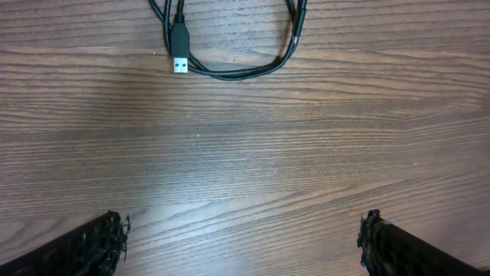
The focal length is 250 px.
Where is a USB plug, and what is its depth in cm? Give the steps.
Position in the image: (179, 35)
Opposite edges: (179, 22), (181, 72)
Size in pixels = sqrt((181 - 179)**2 + (72 - 22)**2) = 50 px
Physical size ~ 4.1 cm
Distance from the camera = focal length * physical size / size in pixels = 250 * 4.1 / 50 = 20.5 cm
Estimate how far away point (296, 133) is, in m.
0.28
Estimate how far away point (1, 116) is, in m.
0.22
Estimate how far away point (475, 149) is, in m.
0.34
